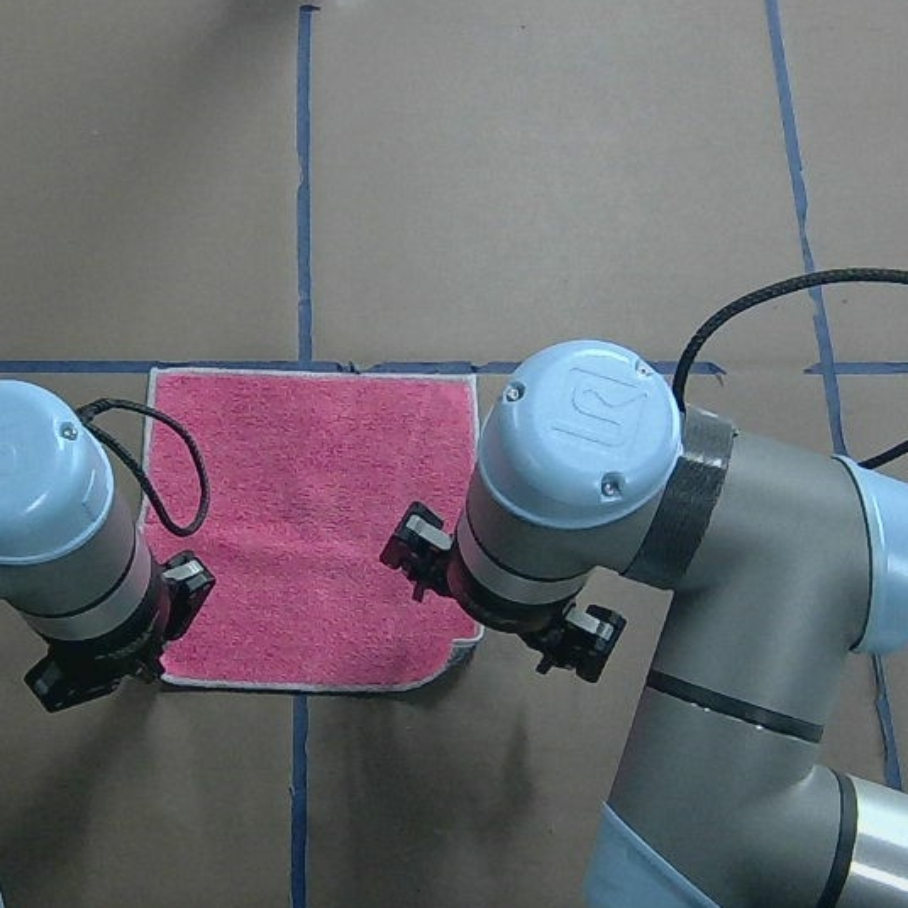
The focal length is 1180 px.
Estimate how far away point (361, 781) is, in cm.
78.9
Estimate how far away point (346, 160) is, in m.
0.968
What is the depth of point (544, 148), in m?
0.972
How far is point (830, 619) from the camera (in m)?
0.484
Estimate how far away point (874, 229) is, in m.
0.942
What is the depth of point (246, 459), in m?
0.866
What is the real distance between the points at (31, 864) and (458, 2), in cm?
77.7
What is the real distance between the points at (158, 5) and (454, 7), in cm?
25.6
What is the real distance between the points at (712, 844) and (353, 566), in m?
0.390
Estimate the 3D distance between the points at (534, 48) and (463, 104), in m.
0.090
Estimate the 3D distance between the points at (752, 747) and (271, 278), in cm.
56.9
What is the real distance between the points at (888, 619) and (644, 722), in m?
0.107
